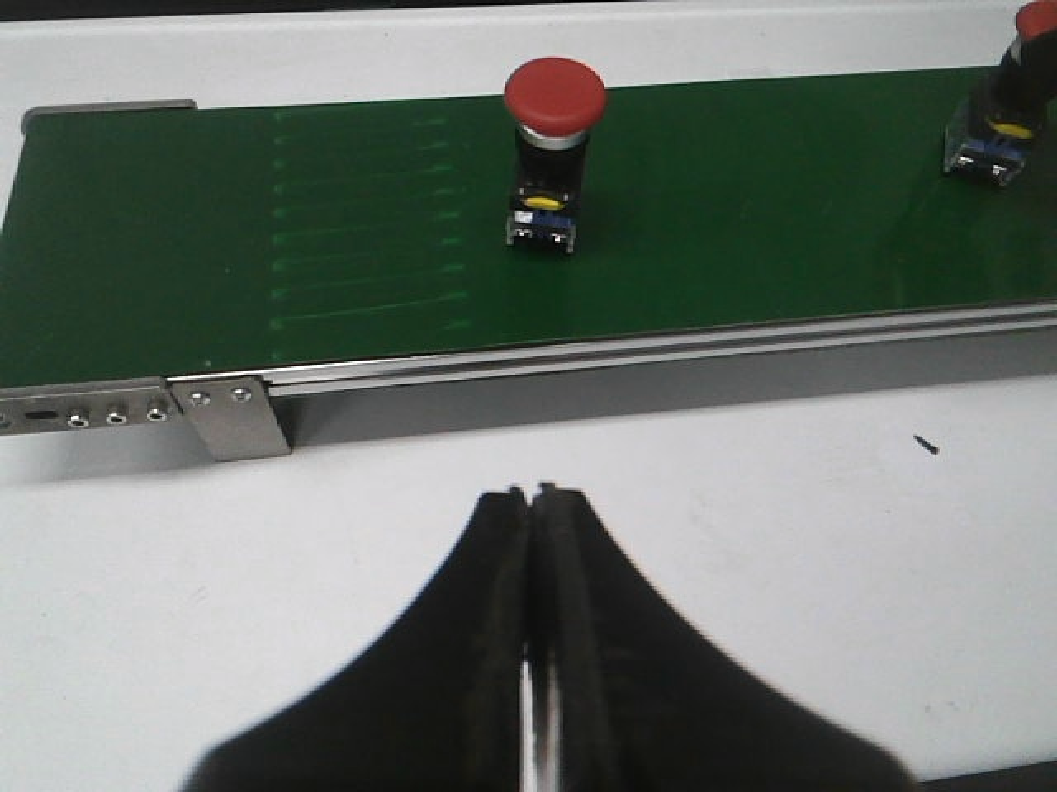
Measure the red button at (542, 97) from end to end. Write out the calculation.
Physical span ≈ 3.6 cm
Edge pixels: (506, 97), (605, 97)
Span in pixels = 605 - 506 = 99 px
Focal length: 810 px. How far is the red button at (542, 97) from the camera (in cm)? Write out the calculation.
Distance from the camera = focal length * physical span / span in pixels = 810 * 3.6 / 99 = 29.5 cm
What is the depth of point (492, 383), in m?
0.397
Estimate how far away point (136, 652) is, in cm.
32.5
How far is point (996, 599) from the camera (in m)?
0.350
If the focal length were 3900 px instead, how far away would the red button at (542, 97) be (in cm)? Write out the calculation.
Distance from the camera = focal length * physical span / span in pixels = 3900 * 3.6 / 99 = 141.8 cm
